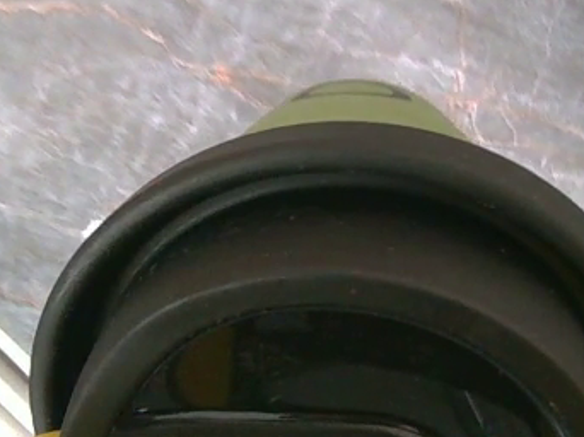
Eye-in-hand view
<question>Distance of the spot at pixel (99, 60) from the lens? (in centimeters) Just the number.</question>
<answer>36.5</answer>
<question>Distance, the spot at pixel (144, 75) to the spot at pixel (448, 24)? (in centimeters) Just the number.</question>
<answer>16.0</answer>
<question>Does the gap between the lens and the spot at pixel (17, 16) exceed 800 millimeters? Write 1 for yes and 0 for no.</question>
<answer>0</answer>
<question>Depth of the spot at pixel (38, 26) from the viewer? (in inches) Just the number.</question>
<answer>14.6</answer>
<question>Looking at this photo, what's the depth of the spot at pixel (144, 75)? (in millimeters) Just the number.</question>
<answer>360</answer>
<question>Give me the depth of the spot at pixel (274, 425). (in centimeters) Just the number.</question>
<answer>7.9</answer>
